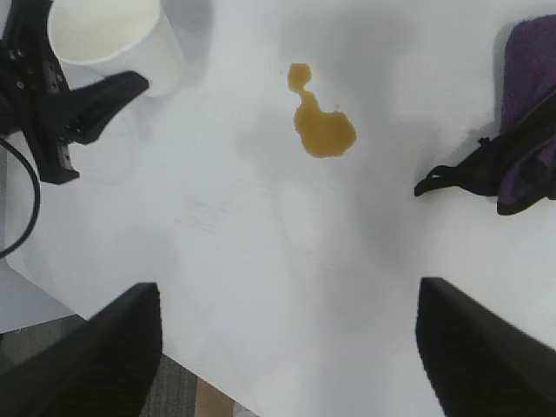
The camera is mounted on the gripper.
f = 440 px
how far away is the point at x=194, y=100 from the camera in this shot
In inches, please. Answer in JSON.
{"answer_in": 17.8}

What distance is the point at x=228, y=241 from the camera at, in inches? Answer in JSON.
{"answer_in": 16.9}

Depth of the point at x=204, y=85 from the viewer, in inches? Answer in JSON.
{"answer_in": 17.4}

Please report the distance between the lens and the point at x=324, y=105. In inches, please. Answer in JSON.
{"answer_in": 14.3}

